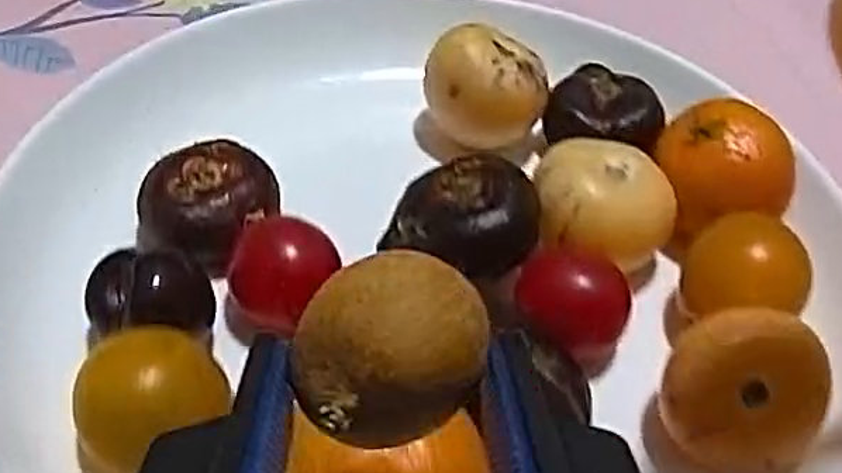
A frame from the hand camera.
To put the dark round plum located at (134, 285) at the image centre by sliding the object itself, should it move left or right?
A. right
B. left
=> A.
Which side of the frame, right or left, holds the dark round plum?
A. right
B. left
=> B.
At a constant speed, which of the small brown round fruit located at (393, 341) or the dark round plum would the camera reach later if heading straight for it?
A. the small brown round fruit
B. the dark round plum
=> B.
